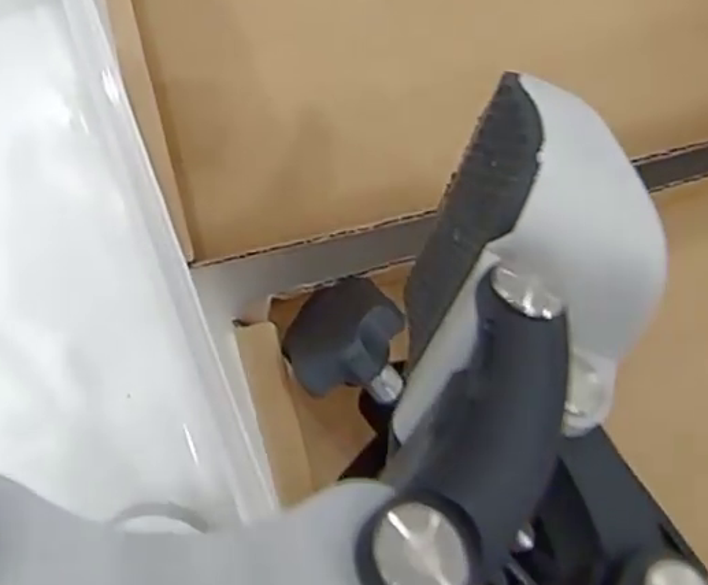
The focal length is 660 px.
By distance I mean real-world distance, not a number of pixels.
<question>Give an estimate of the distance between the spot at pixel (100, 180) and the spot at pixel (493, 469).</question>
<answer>roughly 198 mm</answer>
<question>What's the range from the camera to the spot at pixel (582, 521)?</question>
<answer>roughly 91 mm</answer>
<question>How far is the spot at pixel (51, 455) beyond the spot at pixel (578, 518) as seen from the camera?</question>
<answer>roughly 140 mm</answer>
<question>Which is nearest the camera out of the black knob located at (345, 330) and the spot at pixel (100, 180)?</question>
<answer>the black knob located at (345, 330)</answer>
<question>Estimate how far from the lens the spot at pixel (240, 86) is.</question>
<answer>roughly 244 mm</answer>
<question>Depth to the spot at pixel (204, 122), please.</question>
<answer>roughly 240 mm</answer>
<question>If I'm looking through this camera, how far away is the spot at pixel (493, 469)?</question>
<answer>roughly 78 mm</answer>
